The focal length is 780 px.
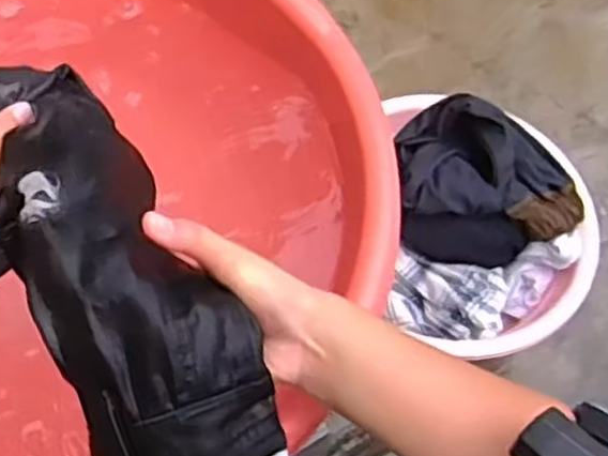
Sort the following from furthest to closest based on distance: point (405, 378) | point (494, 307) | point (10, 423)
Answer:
point (494, 307) → point (10, 423) → point (405, 378)

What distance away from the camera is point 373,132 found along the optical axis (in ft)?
2.042

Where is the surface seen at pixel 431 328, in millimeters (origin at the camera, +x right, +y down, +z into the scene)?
(149, 118, 931)

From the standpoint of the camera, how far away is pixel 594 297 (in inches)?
39.78

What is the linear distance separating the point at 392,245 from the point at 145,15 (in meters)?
0.343

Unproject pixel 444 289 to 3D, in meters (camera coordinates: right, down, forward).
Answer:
(0.163, 0.072, 0.926)

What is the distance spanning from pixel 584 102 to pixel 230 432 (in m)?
0.974

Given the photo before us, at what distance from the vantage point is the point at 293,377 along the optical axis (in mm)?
449

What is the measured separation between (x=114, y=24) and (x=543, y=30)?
75.4 cm

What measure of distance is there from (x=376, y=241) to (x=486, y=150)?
0.385m

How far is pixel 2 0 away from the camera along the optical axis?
0.722 m

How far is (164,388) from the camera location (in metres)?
0.390

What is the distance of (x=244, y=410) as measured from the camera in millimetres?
415

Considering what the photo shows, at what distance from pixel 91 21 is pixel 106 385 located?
17.76 inches

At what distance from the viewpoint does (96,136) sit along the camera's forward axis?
446mm

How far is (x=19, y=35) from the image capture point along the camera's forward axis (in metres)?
0.715

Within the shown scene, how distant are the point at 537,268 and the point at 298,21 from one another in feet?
1.549

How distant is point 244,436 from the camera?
16.34 inches

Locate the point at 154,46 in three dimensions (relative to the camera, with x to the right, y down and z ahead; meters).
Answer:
(-0.139, -0.168, 0.730)

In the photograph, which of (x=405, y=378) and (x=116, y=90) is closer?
(x=405, y=378)

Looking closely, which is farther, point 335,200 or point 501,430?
point 335,200

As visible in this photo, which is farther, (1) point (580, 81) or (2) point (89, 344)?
(1) point (580, 81)

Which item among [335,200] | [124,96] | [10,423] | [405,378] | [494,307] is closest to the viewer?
[405,378]
